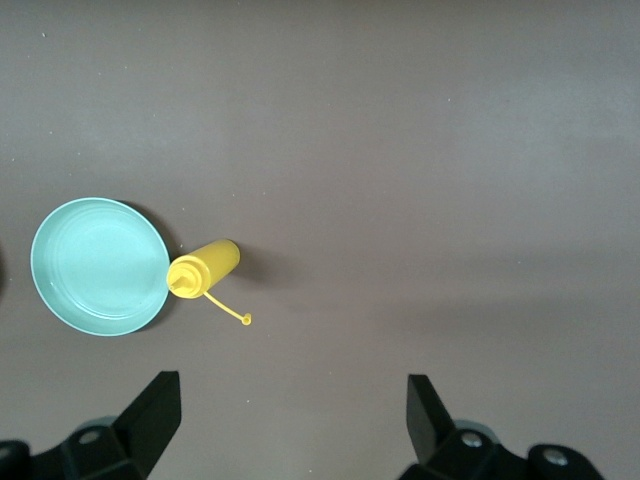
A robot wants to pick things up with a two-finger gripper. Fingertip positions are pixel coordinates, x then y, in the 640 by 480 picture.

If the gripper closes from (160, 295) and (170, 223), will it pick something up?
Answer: No

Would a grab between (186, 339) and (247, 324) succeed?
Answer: No

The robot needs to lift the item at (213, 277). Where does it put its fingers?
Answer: [[187, 313], [199, 242]]

